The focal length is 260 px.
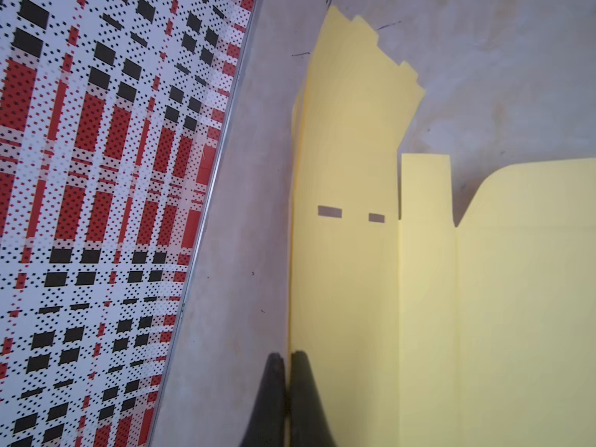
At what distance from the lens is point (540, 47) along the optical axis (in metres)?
0.200

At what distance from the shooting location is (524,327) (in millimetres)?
171

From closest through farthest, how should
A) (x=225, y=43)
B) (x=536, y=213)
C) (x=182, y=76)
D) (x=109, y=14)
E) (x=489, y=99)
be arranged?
(x=536, y=213), (x=489, y=99), (x=109, y=14), (x=182, y=76), (x=225, y=43)

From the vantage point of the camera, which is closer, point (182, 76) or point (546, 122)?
point (546, 122)

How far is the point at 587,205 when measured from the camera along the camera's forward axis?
16.6cm

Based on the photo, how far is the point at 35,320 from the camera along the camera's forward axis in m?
0.328

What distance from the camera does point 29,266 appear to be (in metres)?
0.313

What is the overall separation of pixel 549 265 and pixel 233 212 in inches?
13.27

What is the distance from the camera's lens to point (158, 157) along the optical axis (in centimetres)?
40.8

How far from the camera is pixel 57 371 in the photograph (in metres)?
0.360

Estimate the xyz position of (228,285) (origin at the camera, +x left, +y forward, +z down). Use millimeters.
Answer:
(101, 375, 84)

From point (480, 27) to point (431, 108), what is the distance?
0.225 feet

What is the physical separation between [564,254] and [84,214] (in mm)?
495

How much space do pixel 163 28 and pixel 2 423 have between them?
0.543 metres

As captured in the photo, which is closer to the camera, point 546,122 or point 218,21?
point 546,122

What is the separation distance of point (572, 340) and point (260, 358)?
281 mm

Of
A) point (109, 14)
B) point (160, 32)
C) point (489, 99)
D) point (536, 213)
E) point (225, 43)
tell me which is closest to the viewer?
point (536, 213)

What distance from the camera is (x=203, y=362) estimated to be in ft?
1.275

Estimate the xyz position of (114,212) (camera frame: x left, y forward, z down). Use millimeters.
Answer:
(274, 376, -15)

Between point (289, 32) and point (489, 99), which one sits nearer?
point (489, 99)

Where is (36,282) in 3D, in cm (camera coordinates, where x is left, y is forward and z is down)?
(33.8, 32.1, 7.1)

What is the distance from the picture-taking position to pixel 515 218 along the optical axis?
176 mm

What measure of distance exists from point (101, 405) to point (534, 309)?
580mm
